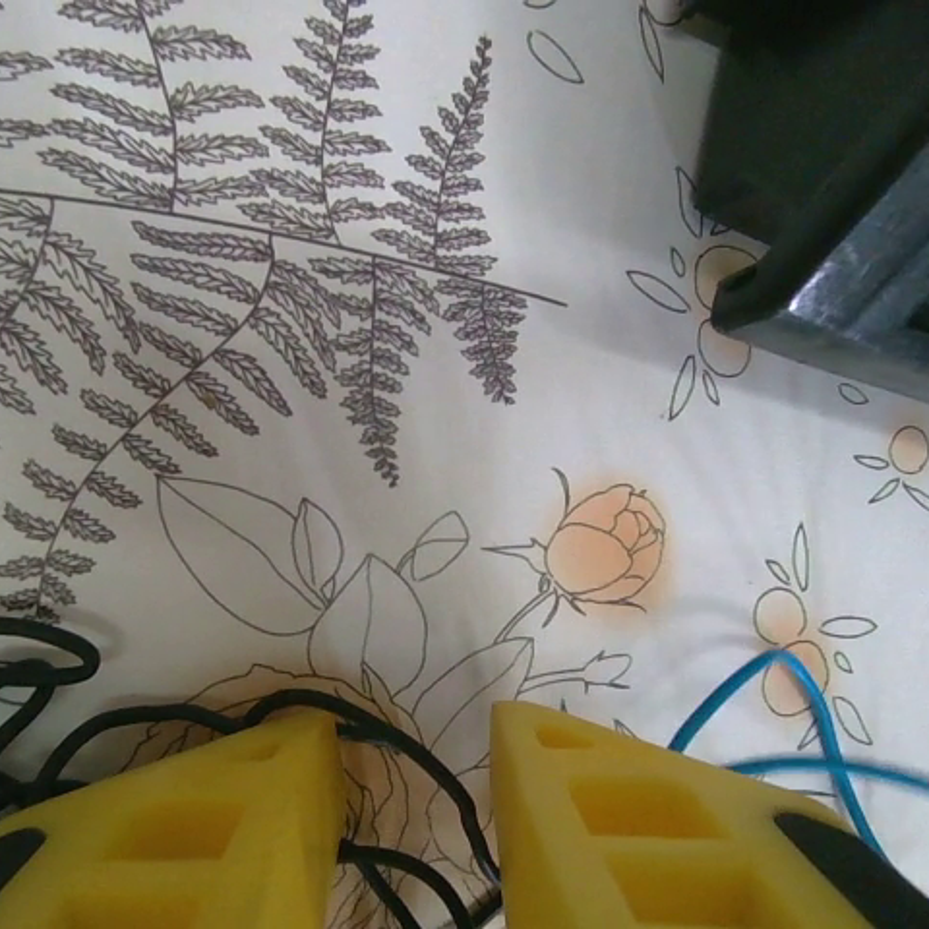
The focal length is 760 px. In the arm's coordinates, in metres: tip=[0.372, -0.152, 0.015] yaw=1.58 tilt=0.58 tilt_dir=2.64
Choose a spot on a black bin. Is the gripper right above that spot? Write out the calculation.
Black bin: pixel (850, 177)
Spot straight below the gripper: (400, 735)
Gap right in the picture ≈ 0.032 m
Gap up in the picture ≈ 0.059 m
Picture right, in the arm's axes = (cos(yaw), sin(yaw)) = (cos(1.58), sin(1.58)) = (-0.009, 1.000)
Picture up, in the arm's axes = (-sin(yaw), cos(yaw)) = (-1.000, -0.009)
Move = gap right × picture right + gap up × picture up = 0.032 × (-0.009, 1.000) + 0.059 × (-1.000, -0.009) = (-0.059, 0.031) m
New position = tip + move = (0.372, -0.152) + (-0.059, 0.031) = (0.313, -0.121) m
Length of the move = √((-0.059)² + 0.031²) = 0.067 m
Lined up (within 0.02 m)? 0.067 ≥ 0.02, so no
